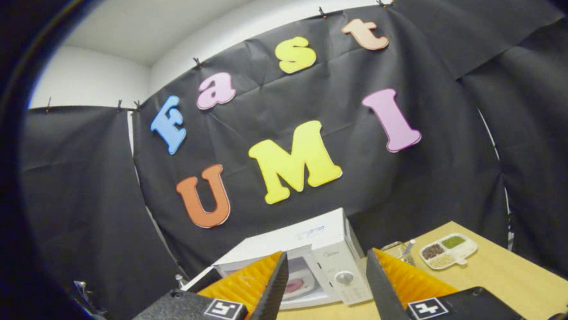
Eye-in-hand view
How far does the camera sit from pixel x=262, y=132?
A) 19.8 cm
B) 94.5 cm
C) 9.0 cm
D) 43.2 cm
B
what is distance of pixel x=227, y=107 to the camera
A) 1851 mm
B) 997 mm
B
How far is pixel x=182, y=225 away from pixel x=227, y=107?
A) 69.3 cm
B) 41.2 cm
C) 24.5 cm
A
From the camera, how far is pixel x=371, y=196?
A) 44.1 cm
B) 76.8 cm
B
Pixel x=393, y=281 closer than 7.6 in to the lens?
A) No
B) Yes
B
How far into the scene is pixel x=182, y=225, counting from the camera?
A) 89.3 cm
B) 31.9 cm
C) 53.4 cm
A
